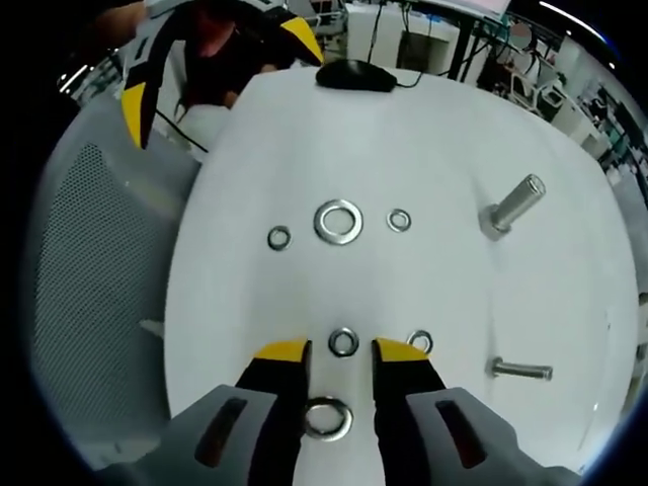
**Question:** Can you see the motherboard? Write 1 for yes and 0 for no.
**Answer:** 0

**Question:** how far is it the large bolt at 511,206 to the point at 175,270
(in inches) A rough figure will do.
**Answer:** 11

